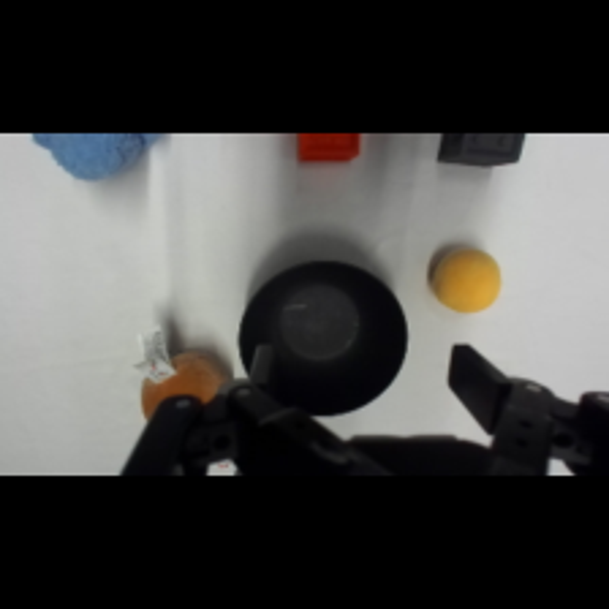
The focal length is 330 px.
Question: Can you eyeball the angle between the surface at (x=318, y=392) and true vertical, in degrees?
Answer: 26°.

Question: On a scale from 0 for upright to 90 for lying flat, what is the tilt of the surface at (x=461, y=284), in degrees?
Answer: 64°.

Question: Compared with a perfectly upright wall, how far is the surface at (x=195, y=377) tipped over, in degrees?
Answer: 65°.

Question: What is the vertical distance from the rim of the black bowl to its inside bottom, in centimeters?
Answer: 4.9 cm.

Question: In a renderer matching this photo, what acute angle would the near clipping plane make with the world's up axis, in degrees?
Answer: 75°.

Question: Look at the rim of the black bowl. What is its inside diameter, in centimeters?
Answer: 15.8 cm.

